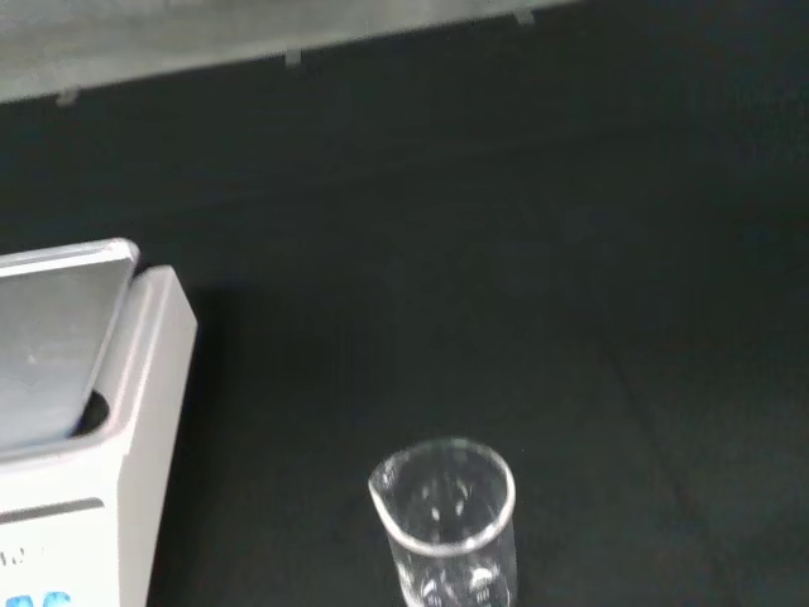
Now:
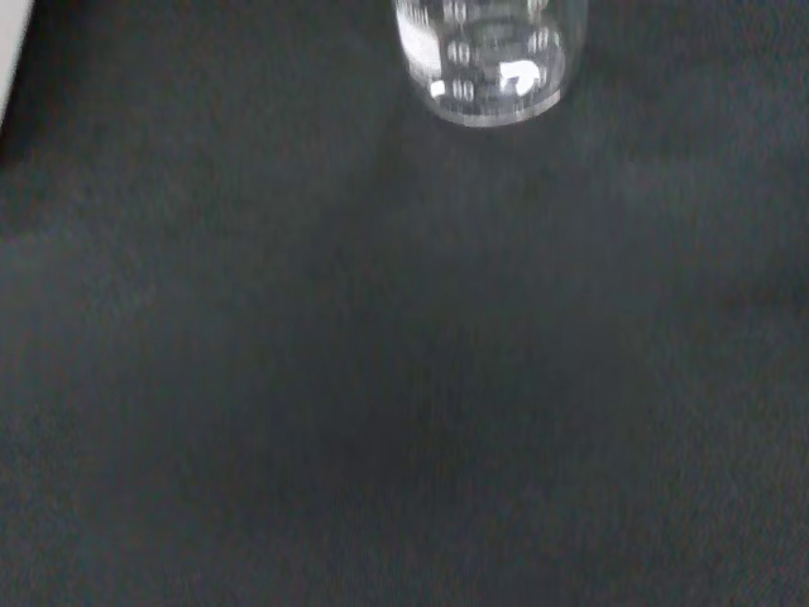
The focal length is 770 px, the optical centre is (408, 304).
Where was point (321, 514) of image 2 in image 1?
out of view
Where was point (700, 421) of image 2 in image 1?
out of view
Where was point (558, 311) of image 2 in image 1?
out of view
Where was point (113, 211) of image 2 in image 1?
out of view
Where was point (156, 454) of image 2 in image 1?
out of view
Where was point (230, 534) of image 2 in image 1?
out of view
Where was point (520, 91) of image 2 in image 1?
out of view
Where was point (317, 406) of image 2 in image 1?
out of view
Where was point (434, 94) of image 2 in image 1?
out of view
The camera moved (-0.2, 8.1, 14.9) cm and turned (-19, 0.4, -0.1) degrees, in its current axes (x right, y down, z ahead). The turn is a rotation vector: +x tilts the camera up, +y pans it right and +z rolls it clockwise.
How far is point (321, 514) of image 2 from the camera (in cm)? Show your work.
Same point in image 1: out of view, so can't triangulate
Estimated depth ≈ 15.9 cm
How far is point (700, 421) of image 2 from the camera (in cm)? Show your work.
Same point in image 1: out of view, so can't triangulate
Estimated depth ≈ 15.9 cm
